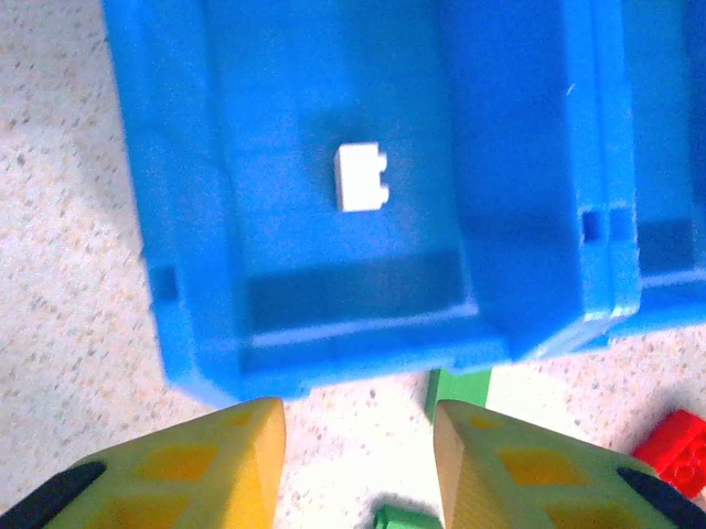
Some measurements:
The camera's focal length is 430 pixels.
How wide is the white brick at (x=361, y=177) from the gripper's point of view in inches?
Looks like 0.9 in.
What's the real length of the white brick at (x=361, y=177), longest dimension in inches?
I'd guess 1.3 in.
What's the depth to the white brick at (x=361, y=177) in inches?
8.3 in.
